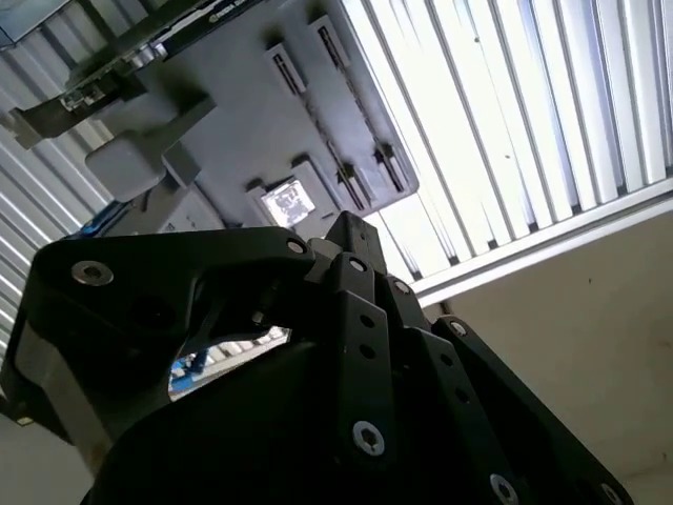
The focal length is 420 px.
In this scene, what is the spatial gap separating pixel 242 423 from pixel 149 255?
0.130 feet

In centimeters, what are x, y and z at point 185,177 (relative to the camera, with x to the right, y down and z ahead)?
(-11.8, -5.9, 32.8)

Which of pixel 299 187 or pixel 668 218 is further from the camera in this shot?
pixel 668 218

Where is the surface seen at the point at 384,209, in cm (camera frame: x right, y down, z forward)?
(4.5, -3.8, 38.2)

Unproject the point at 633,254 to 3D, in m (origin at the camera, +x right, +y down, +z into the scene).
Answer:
(0.308, 0.003, 0.425)

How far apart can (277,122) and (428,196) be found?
0.15 meters

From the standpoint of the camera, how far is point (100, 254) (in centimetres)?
7.7

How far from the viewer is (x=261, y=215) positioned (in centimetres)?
36.8

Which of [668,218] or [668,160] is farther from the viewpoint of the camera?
[668,218]

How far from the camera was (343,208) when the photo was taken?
1.215 ft

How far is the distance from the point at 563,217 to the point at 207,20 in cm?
33.6

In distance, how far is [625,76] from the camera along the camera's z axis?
0.32 meters

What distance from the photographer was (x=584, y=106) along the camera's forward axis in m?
0.33

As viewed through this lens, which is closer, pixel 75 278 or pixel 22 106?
pixel 75 278

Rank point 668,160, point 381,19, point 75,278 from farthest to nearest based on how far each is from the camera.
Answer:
1. point 668,160
2. point 381,19
3. point 75,278

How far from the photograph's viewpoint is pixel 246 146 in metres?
0.34

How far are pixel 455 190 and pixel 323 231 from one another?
125mm

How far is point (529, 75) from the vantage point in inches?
12.48

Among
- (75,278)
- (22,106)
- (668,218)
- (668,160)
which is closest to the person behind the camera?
(75,278)

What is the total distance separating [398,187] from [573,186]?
16.6 centimetres

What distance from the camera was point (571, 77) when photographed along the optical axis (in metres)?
0.32

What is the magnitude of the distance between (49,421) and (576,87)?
380mm

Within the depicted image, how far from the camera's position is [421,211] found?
38.3cm
